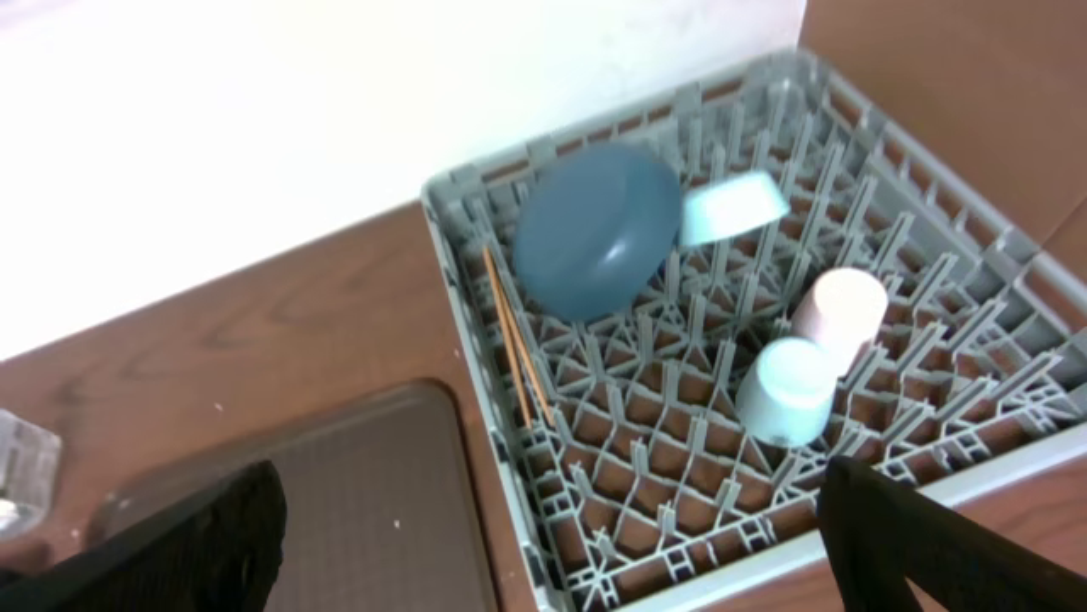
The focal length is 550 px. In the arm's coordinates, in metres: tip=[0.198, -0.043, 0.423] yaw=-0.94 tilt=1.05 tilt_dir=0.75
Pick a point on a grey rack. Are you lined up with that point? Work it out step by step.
Grey rack: at (663, 509)
Going straight down, the gripper lands: below the picture
Gap right in the picture ≈ 0.026 m
Gap up in the picture ≈ 0.095 m
Picture right, in the arm's axes = (cos(yaw), sin(yaw)) = (cos(-0.94), sin(-0.94)) = (0.590, -0.808)
Picture up, in the arm's axes = (-sin(yaw), cos(yaw)) = (0.808, 0.590)
Move = gap right · picture right + gap up · picture up = 0.026 · (0.590, -0.808) + 0.095 · (0.808, 0.590) = (0.092, 0.035) m
Target = tip + move = (0.198, -0.043) + (0.092, 0.035) = (0.290, -0.008) m
Distance to move = √(0.092² + 0.035²) = 0.098 m
Lined up (within 0.02 m)? 0.098 ≥ 0.02, so no
